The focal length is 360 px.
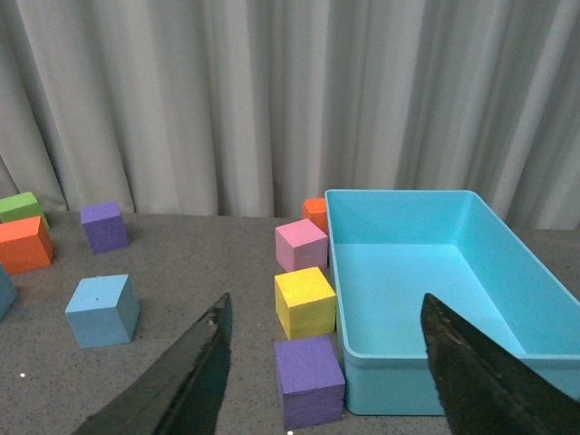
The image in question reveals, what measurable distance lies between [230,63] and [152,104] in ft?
0.50

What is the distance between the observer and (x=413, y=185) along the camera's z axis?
730mm

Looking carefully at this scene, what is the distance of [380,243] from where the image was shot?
0.62 metres

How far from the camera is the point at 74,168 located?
0.67m

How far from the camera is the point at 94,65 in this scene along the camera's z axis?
23.15 inches

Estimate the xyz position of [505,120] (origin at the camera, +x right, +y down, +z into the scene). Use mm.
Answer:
(385, -181, 642)

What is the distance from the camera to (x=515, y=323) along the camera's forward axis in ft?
1.46

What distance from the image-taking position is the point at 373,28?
1.933ft

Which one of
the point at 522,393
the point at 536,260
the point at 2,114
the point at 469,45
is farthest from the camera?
the point at 2,114

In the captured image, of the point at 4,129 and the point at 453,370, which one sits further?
the point at 4,129

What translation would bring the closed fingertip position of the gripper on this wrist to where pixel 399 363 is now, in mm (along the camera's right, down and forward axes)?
(85, 99, 208)

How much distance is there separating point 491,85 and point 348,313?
0.45 metres

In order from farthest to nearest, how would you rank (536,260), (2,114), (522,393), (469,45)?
(2,114) → (469,45) → (536,260) → (522,393)

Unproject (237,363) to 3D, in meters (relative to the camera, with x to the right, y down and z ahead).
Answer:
(-0.061, 0.164, 0.416)

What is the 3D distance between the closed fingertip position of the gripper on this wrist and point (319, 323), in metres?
0.35

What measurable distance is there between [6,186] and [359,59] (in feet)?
2.36

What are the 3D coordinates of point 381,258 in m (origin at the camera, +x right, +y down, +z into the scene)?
(0.148, 0.060, 0.585)

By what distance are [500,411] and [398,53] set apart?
1.970ft

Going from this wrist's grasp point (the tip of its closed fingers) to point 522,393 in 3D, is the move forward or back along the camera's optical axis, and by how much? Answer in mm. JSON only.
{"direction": "back", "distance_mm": 36}

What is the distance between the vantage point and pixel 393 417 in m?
0.36

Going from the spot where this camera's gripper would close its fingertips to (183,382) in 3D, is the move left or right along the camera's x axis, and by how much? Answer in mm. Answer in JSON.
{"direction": "left", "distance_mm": 28}

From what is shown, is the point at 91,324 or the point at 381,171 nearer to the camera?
the point at 91,324

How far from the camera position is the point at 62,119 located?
24.08 inches

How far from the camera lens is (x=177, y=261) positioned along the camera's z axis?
23.13 inches

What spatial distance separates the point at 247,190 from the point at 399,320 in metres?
0.38

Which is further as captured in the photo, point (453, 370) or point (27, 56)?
point (27, 56)

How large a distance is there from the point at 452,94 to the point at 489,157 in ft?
0.48
